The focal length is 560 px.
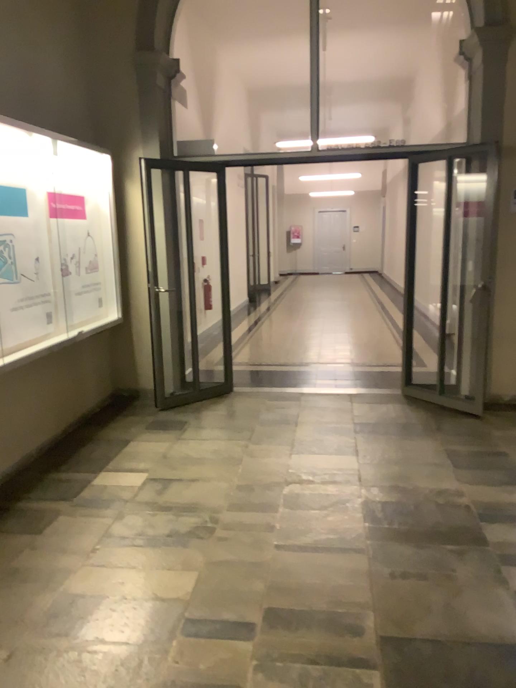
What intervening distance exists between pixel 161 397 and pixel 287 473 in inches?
69.5

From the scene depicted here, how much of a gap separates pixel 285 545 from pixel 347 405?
2269mm

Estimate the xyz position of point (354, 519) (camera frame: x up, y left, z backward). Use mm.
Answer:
(-972, -522, -3000)

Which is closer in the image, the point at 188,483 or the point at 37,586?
the point at 37,586

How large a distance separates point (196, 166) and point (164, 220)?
0.60 m

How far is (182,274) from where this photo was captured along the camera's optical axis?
4996 mm

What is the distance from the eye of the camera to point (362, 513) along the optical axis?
3053 millimetres

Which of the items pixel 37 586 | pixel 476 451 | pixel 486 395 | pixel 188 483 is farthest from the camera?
pixel 486 395

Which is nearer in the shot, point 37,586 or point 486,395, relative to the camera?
point 37,586

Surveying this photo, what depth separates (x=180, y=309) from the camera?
16.4ft

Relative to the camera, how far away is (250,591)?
2.42 m

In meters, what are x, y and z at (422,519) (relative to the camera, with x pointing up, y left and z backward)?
(-0.96, -0.87, -2.97)

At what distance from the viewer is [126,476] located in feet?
11.9

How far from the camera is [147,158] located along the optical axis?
181 inches

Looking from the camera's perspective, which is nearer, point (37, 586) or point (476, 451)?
point (37, 586)

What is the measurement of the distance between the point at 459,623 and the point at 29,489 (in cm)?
258

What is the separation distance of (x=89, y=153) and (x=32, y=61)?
72 centimetres

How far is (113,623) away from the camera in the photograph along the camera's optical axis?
7.37ft

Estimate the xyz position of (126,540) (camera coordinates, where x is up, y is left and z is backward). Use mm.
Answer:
(-1036, 664, -2861)

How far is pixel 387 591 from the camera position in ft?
7.79

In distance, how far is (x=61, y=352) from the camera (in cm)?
406

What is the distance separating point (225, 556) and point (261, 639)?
0.59 metres

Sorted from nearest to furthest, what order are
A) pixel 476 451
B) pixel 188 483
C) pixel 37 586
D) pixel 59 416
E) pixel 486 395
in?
pixel 37 586, pixel 188 483, pixel 476 451, pixel 59 416, pixel 486 395
